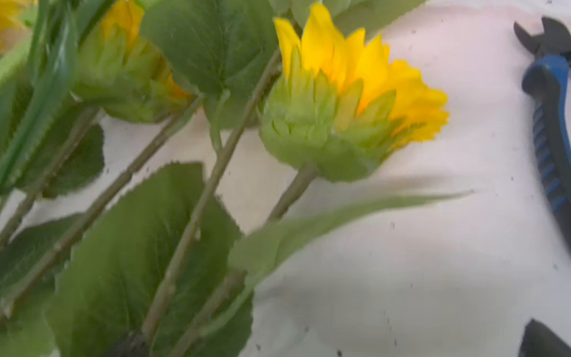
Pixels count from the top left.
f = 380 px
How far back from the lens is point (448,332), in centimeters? 14.8 centimeters.
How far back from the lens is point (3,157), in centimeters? 12.2 centimeters.
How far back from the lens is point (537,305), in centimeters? 14.9 centimeters.
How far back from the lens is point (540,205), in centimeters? 16.9 centimeters.
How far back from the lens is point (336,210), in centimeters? 17.8 centimeters.
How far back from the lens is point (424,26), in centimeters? 24.4 centimeters.
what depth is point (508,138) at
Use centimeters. 19.0 centimeters.
